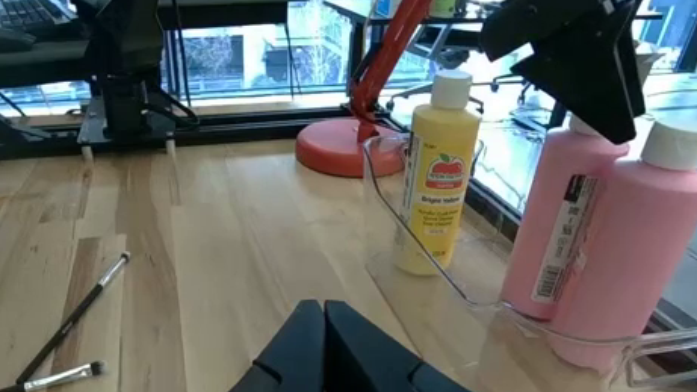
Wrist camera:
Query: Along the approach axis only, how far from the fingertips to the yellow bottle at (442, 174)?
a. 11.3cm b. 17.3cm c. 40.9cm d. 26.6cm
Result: d.
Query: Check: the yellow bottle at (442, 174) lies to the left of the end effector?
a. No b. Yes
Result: a.
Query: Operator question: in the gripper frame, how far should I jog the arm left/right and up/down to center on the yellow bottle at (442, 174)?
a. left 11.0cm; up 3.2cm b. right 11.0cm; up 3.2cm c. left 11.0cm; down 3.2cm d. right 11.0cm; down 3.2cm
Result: d.
